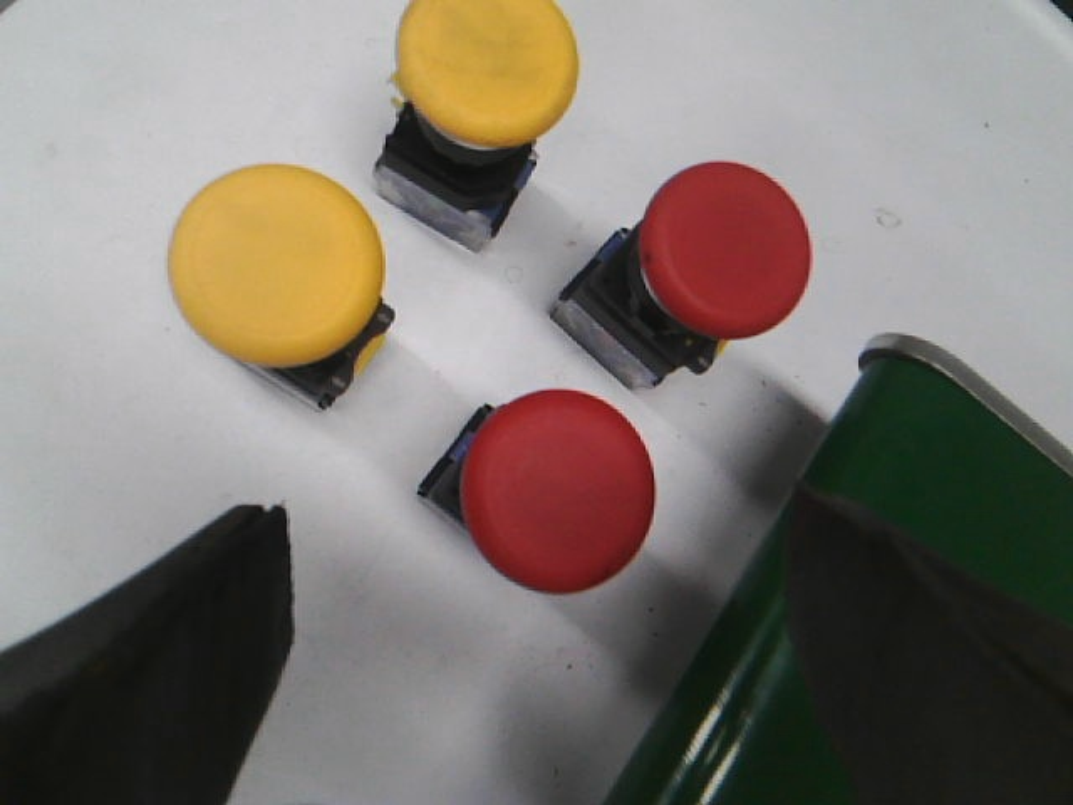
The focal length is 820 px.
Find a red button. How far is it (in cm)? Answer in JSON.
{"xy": [557, 470], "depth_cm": 15.7}
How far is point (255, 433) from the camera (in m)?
0.218
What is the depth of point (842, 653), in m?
0.104
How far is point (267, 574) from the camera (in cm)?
10.7
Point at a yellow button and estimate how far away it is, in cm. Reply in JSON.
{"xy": [277, 252], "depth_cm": 15.2}
